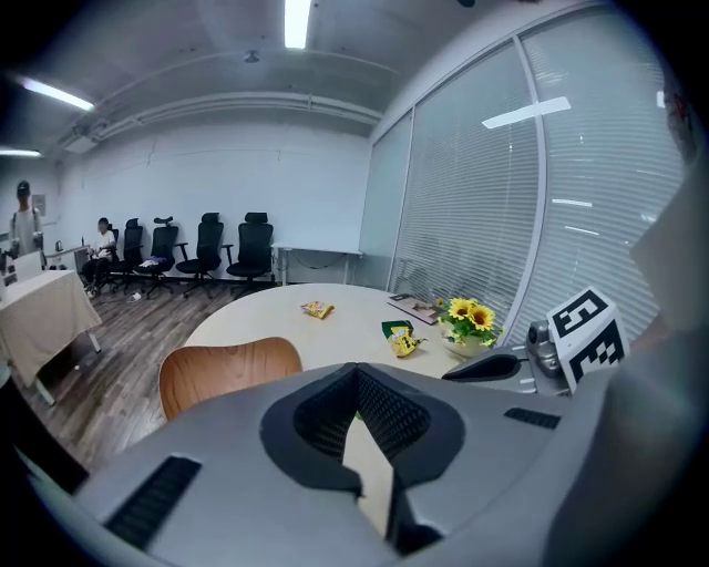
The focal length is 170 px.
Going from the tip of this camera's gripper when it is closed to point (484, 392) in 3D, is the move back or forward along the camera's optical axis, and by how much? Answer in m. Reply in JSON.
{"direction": "back", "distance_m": 0.057}

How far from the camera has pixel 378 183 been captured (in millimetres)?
1894

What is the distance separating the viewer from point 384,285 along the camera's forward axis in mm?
1684

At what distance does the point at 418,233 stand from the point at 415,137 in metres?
0.907

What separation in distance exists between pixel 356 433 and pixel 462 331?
389 millimetres

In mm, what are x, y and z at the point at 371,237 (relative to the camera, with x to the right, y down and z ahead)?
(228, -567, 2042)

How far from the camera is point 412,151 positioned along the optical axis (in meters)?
1.220

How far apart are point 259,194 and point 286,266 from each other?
3.770 ft

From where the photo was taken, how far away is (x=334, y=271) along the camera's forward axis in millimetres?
2524

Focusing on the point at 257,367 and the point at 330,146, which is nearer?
the point at 257,367

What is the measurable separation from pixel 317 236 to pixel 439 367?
2358 mm

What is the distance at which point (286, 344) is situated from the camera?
294 millimetres

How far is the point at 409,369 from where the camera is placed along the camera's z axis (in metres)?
0.390

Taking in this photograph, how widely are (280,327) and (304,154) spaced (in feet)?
8.607

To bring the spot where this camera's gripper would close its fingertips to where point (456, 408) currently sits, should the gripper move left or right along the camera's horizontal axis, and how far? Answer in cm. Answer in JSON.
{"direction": "right", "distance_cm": 3.1}

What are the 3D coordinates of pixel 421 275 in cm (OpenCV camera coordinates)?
(49.7, -5.5, 117.2)

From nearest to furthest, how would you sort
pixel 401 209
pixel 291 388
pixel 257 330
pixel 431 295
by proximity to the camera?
pixel 291 388 < pixel 257 330 < pixel 431 295 < pixel 401 209

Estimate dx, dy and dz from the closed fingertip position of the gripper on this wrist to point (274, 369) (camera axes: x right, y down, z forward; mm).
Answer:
(-162, 115, 177)

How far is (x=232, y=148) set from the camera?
1.759 m

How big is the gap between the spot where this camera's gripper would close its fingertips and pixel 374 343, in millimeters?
398

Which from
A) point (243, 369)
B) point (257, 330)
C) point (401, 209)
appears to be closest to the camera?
point (243, 369)

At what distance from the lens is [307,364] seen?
1.199 feet

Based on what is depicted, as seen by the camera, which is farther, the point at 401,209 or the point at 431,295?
the point at 401,209

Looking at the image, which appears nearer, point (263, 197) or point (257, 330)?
point (257, 330)

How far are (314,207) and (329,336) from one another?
7.484 feet

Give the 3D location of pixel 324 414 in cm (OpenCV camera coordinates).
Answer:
(-1.4, 6.1, 6.5)

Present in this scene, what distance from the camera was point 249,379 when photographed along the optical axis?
271mm
